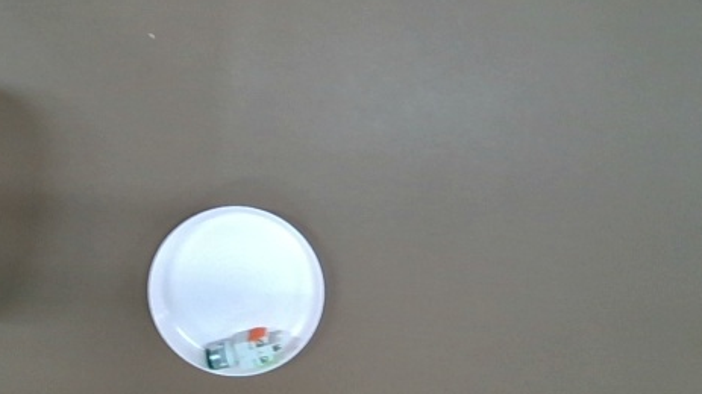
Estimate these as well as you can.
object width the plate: 18.5 centimetres
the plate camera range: 62.8 centimetres
